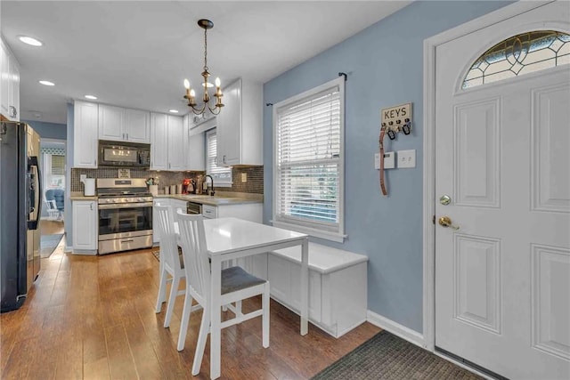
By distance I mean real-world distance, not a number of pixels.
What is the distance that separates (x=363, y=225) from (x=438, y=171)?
0.74 metres

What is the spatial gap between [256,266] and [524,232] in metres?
2.12

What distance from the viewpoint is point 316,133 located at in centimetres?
275

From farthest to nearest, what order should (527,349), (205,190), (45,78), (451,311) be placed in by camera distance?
(205,190) > (45,78) > (451,311) > (527,349)

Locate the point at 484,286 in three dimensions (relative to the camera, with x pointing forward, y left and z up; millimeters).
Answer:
(1592, -1188, -574)

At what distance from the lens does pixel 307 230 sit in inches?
111

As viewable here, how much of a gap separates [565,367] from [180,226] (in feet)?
7.30

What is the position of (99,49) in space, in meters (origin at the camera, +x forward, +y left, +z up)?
(2.57, 1.79, 1.36)

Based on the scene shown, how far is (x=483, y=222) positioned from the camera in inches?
62.6

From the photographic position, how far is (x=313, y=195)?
283 cm

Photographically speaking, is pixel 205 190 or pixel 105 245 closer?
pixel 105 245

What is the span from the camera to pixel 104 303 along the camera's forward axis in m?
2.52

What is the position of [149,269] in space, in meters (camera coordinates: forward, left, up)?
(3.52, 1.79, -1.05)

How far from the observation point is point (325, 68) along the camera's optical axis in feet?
8.61

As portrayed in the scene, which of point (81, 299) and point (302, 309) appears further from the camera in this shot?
point (81, 299)

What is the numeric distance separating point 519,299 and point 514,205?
0.52 m

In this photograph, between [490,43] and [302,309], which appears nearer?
[490,43]

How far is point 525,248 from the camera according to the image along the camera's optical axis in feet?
4.73

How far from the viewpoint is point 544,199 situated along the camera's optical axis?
1.38m

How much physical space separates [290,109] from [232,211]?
1.45 meters

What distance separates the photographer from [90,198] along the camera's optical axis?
4262 millimetres

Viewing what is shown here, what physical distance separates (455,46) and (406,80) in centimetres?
34

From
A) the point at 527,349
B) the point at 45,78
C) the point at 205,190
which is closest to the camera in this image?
the point at 527,349
